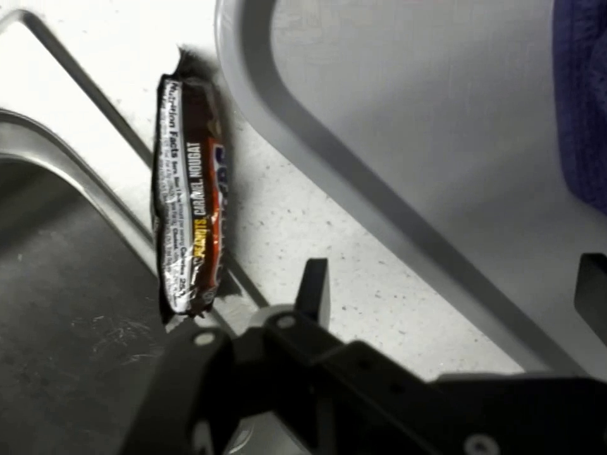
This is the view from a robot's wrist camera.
the brown-wrapped snack bar long side: 129 mm.
